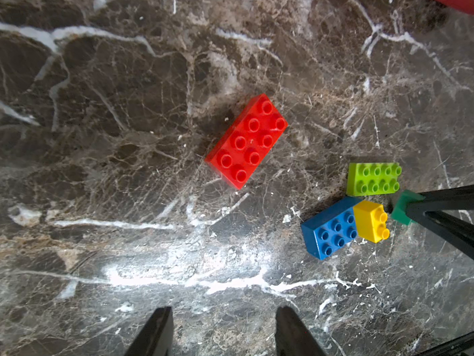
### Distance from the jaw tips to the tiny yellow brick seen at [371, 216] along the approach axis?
approx. 110 mm

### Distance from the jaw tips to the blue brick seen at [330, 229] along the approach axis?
approx. 113 mm

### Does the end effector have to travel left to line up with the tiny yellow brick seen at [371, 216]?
no

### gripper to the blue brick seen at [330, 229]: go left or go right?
right

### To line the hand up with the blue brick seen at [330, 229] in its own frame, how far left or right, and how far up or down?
right by 101 mm / down by 40 mm

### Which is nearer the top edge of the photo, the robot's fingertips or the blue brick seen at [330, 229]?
the blue brick seen at [330, 229]

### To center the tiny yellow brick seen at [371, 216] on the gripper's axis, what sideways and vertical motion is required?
right by 134 mm / down by 25 mm

